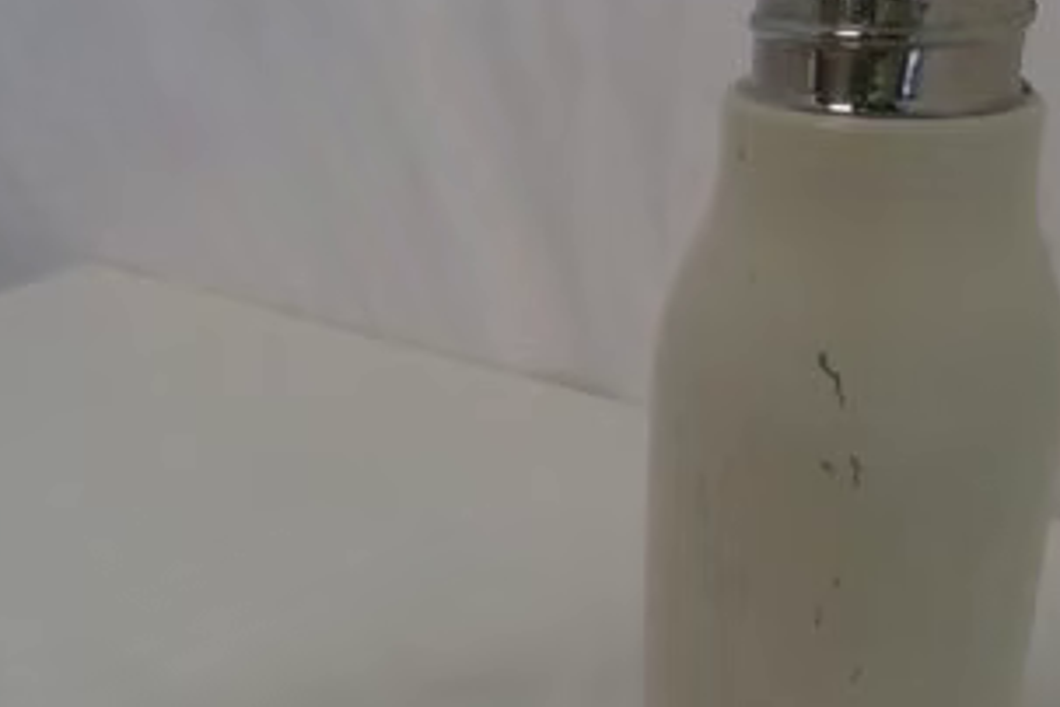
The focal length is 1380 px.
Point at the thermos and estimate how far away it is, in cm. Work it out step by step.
Pixel: (848, 666)
Edges: (645, 537), (1039, 564)
Apparent size = √((1039 − 645)² + (564 − 537)²) = 395 px
True size ≈ 6.0 cm
Distance from the camera = focal length × true size ÷ apparent size = 1380 × 6.0 ÷ 395 = 21.0 cm
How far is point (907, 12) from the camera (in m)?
0.181
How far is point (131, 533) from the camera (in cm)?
53.9
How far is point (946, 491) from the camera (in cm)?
19.4
